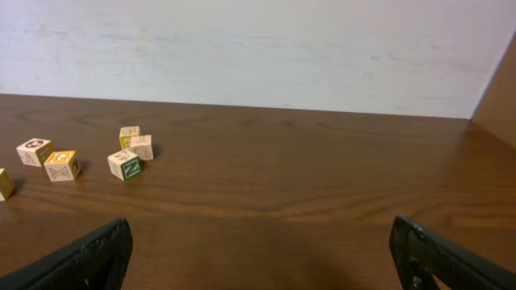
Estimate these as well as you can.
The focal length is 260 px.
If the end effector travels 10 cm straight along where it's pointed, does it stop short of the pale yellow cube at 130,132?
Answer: yes
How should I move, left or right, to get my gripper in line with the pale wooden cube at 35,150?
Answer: left
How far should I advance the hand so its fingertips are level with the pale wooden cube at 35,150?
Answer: 25.1 cm
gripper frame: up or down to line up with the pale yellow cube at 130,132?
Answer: down
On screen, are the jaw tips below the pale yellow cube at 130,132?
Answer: yes
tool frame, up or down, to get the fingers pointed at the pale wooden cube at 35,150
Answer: down
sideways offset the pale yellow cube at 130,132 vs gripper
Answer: 20.4 cm to the left
